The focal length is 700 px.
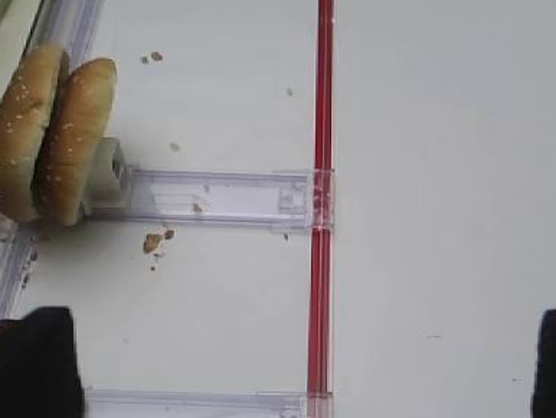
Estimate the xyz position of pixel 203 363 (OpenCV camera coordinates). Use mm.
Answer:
(-37, 77, 360)

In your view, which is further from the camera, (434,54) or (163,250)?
(434,54)

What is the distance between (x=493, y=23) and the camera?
1.594 ft

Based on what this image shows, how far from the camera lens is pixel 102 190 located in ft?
1.267

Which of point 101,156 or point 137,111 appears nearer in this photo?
point 101,156

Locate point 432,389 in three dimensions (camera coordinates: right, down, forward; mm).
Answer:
(77, 89, 352)

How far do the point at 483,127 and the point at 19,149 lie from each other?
0.272 meters

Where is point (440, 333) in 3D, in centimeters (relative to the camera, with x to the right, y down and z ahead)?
(8.4, 6.5, 36.7)

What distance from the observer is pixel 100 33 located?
19.00 inches

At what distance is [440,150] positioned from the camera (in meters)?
0.428

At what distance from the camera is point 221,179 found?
1.372 feet

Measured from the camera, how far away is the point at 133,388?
35.4 cm

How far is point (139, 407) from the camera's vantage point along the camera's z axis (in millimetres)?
349

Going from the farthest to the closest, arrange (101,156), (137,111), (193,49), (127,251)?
(193,49) → (137,111) → (127,251) → (101,156)

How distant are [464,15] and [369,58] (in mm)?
83

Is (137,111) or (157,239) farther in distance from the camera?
(137,111)

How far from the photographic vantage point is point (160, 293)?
381 millimetres

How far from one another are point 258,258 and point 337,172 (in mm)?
74

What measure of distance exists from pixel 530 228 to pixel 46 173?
0.861ft

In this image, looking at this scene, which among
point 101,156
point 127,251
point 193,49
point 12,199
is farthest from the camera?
point 193,49

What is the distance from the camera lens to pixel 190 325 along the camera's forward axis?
0.371 metres

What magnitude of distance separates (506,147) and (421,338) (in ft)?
0.457

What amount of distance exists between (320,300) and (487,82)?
193 millimetres
